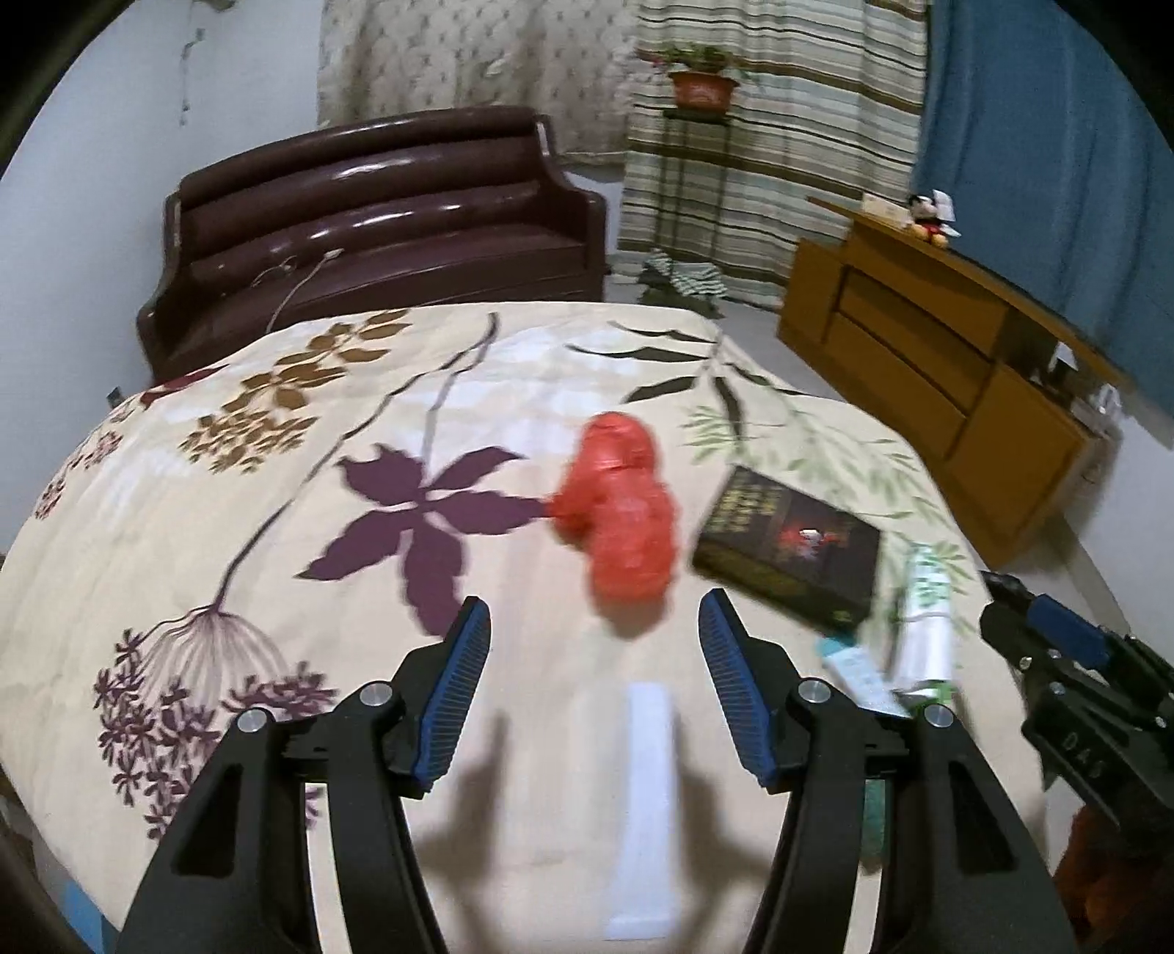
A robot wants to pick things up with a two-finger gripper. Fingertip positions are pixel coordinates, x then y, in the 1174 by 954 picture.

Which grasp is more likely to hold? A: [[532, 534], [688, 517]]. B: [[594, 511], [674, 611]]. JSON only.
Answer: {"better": "A", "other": "finger_hits_object"}

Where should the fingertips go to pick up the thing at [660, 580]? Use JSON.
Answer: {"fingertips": [[528, 528], [687, 521]]}

